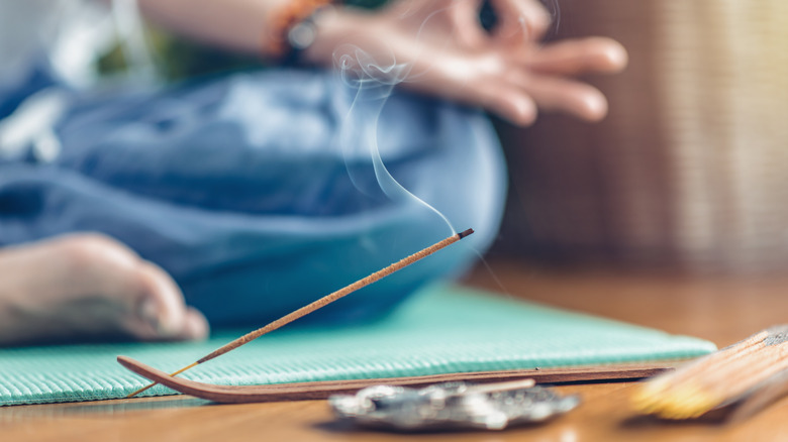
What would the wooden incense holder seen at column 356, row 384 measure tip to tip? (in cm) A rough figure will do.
23

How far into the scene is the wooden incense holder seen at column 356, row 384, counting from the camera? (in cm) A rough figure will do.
50

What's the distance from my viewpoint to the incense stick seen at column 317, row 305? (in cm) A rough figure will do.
49

